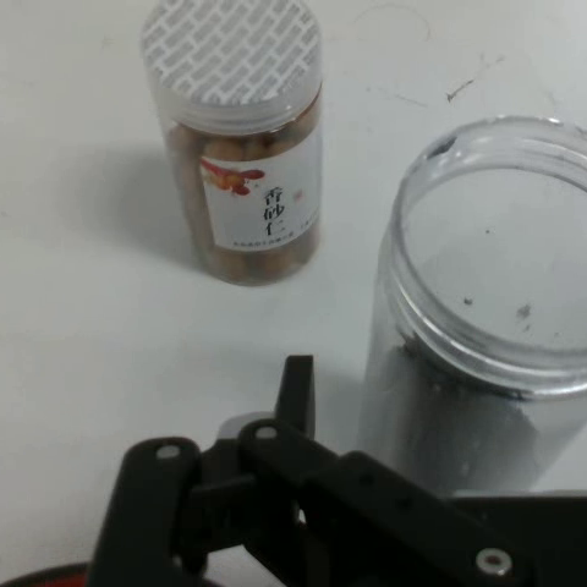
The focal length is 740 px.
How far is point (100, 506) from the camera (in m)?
0.29
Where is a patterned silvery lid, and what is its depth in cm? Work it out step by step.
Location: (231, 64)
Edges: (147, 67), (321, 67)
Size in the image = 321 - 147 = 174 px
Actual size ≈ 5.9 cm
Depth = focal length × actual size / size in the image = 740 × 5.9 / 174 = 25.1 cm
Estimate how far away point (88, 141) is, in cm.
38.7
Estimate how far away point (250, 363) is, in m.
0.33
